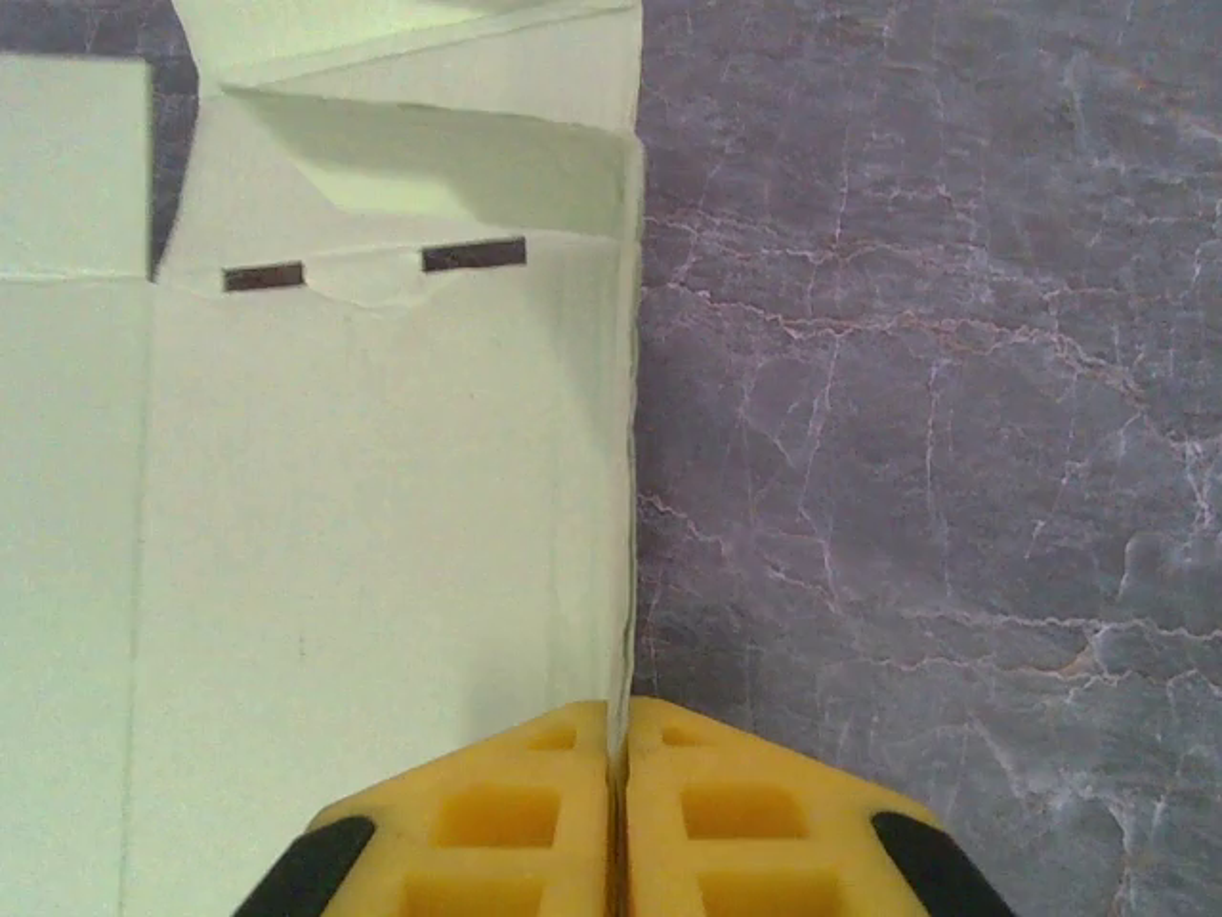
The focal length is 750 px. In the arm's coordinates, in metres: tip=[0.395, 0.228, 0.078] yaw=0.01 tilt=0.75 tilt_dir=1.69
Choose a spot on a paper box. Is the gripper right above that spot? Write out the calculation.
Paper box: at (316, 486)
Where the gripper would land: (651, 712)
Offset right in the picture ≈ -0.062 m
Offset up in the picture ≈ 0.043 m
Picture right, in the arm's axes = (cos(yaw), sin(yaw)) = (cos(0.01), sin(0.01)) = (1.000, 0.010)
Picture up, in the arm's axes = (-sin(yaw), cos(yaw)) = (-0.010, 1.000)
Move = offset right * picture right + offset up * picture up = -0.062 * (1.000, 0.010) + 0.043 * (-0.010, 1.000) = (-0.062, 0.042) m
Target = tip + move = (0.395, 0.228) + (-0.062, 0.042) = (0.333, 0.270) m
Distance to move = sqrt((-0.062)^2 + 0.042^2) = 0.075 m
Lined up (within 0.02 m)? 0.075 >= 0.02, so no
